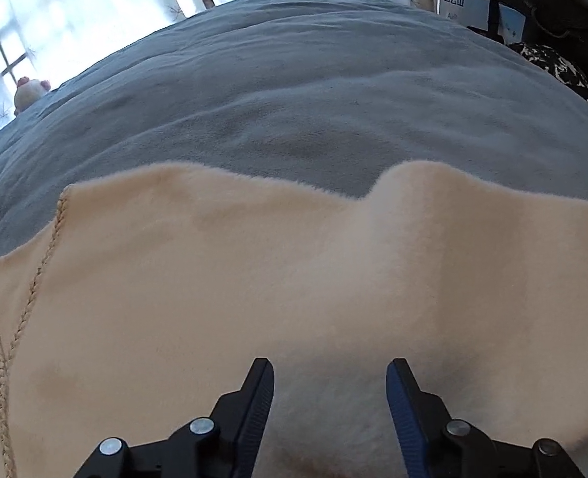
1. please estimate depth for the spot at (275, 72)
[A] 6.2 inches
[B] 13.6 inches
B
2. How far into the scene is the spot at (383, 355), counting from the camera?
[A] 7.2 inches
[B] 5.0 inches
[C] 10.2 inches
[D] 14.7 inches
B
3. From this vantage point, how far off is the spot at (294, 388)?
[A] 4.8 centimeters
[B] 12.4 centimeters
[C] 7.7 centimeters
B
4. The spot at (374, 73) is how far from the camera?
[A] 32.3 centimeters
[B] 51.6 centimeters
A
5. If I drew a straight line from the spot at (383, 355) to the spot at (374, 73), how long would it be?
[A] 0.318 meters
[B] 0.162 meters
A
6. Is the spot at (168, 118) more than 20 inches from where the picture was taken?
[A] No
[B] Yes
A
